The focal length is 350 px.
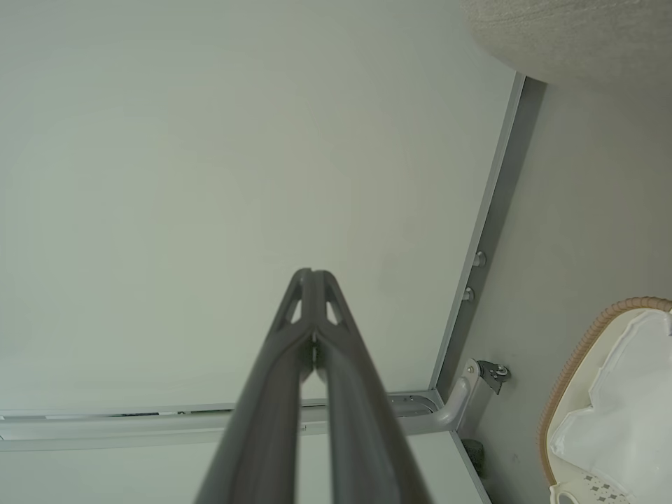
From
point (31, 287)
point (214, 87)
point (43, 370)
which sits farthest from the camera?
point (43, 370)

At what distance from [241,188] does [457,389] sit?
0.64 meters

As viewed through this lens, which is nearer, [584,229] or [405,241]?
[584,229]

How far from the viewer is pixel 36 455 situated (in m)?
0.68

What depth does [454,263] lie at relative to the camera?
77.5 centimetres

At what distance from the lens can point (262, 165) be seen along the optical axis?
606 mm

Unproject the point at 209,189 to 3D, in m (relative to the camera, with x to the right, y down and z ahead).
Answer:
(-0.230, -0.115, 0.606)

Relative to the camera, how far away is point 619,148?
20.30 inches

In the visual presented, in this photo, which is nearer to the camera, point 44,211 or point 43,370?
point 44,211

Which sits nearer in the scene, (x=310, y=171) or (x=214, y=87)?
(x=214, y=87)

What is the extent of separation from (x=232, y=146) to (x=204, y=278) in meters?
0.28

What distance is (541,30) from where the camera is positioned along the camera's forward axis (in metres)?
0.24

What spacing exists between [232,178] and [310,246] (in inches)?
8.06

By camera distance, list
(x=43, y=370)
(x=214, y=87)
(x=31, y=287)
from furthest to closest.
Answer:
(x=43, y=370)
(x=31, y=287)
(x=214, y=87)

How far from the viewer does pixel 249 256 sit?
683mm

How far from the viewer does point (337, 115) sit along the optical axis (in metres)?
0.59

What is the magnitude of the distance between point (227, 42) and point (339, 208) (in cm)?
33.8

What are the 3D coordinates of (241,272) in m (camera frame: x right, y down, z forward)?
(-0.196, 0.043, 0.696)

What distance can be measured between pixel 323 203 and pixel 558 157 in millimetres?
418

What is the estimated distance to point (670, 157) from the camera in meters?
0.45

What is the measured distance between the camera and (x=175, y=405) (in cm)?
83.8

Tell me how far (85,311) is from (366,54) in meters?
0.74

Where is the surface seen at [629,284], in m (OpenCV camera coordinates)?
(0.409, 0.045, 0.505)
